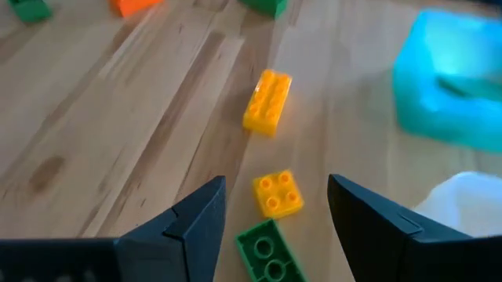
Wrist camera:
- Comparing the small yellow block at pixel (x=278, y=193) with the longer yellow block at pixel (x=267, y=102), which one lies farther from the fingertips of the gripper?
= longer yellow block
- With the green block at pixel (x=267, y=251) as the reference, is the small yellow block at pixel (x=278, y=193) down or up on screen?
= up
